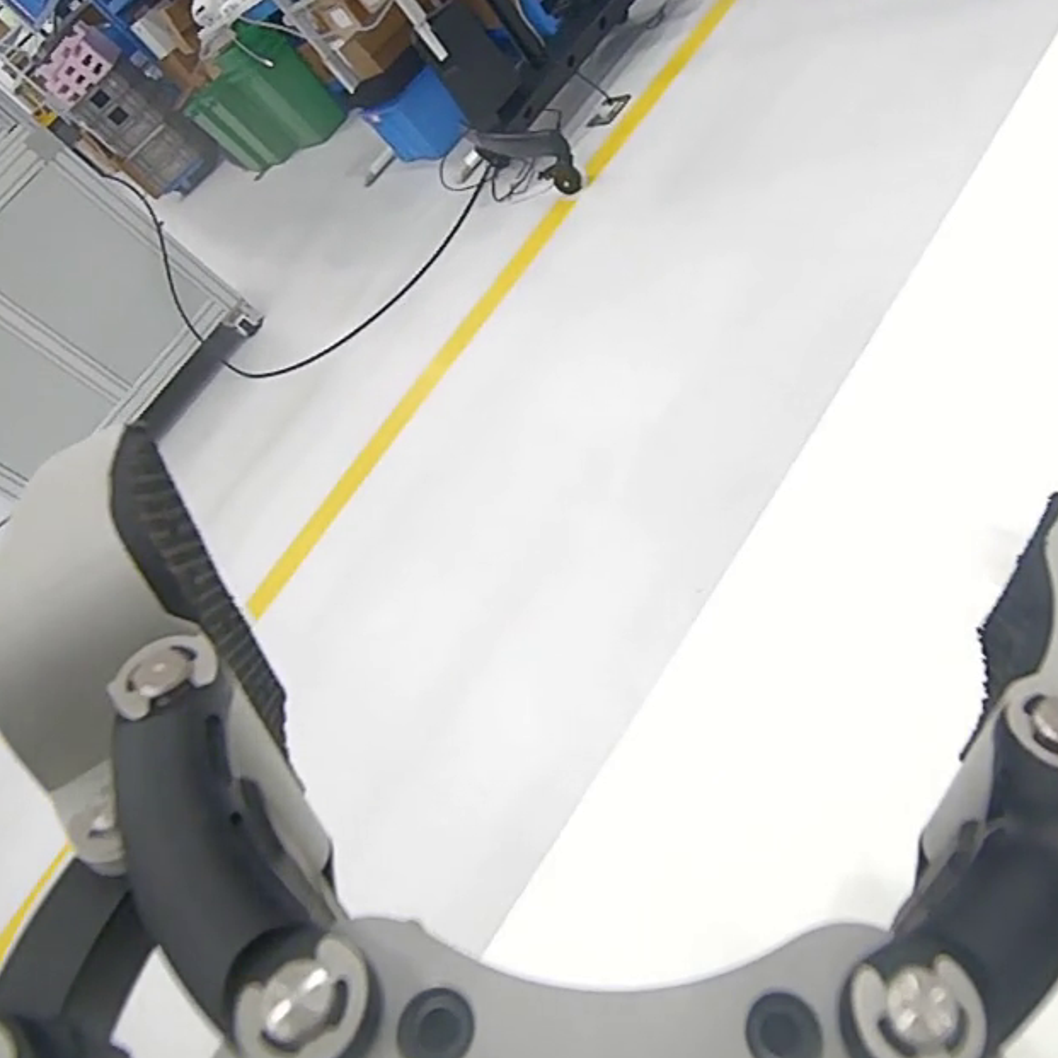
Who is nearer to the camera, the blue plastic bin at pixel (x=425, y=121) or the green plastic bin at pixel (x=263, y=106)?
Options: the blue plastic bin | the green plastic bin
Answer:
the blue plastic bin
